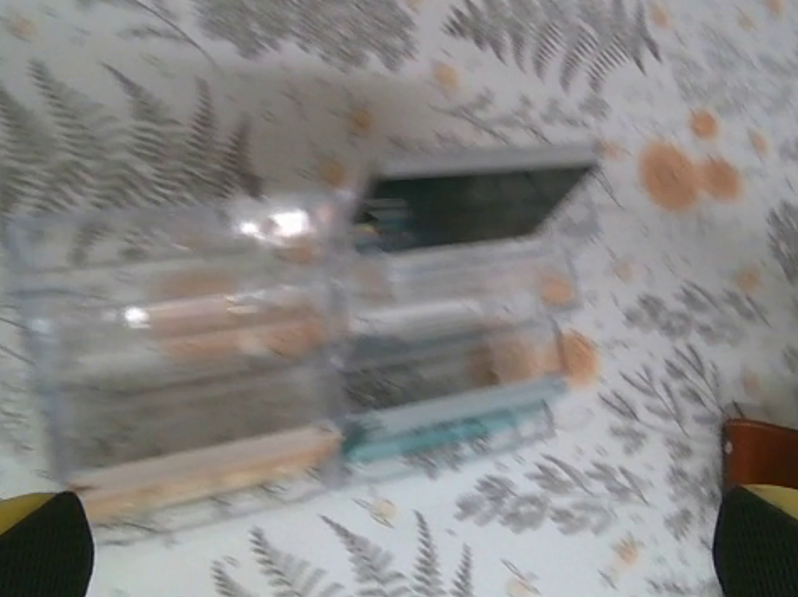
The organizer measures 136 mm across.
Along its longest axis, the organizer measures 259 mm.
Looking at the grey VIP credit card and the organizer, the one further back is the organizer.
